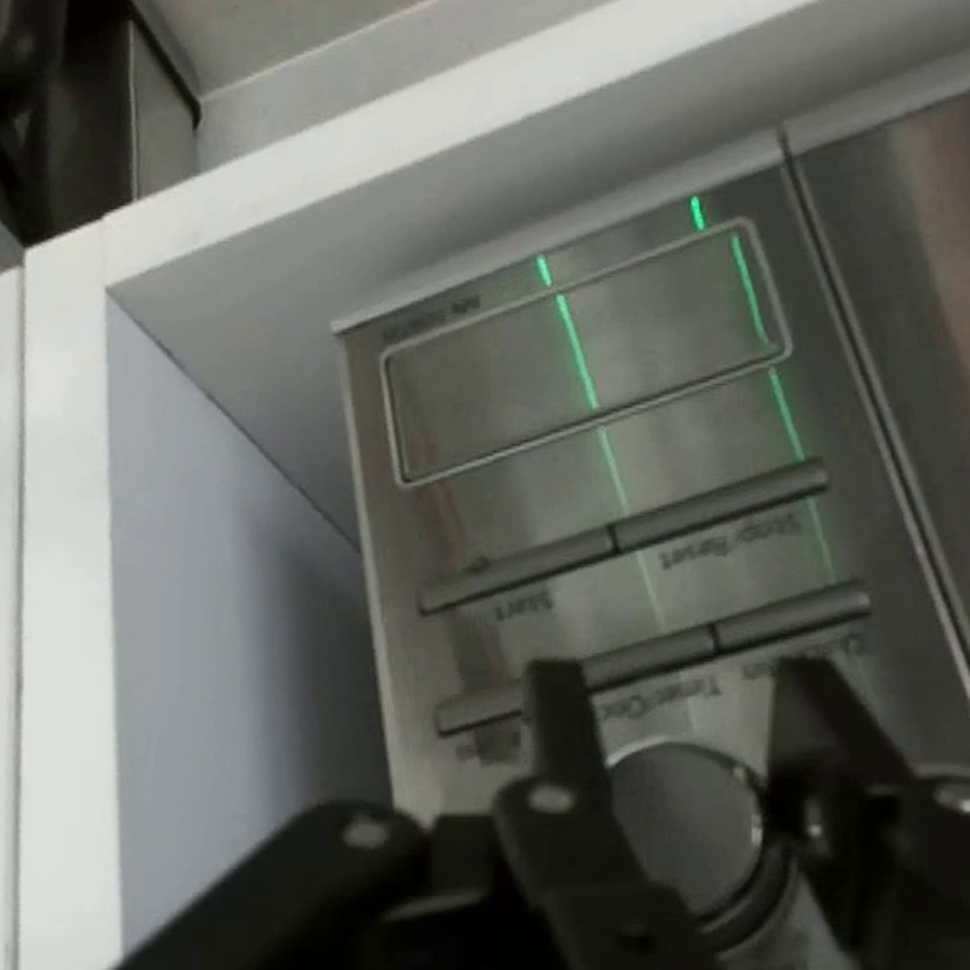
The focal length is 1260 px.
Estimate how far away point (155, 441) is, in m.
0.259
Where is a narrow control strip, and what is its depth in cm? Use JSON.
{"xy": [754, 494], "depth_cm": 19.9}
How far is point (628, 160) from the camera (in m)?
0.243
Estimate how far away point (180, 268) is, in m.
0.254
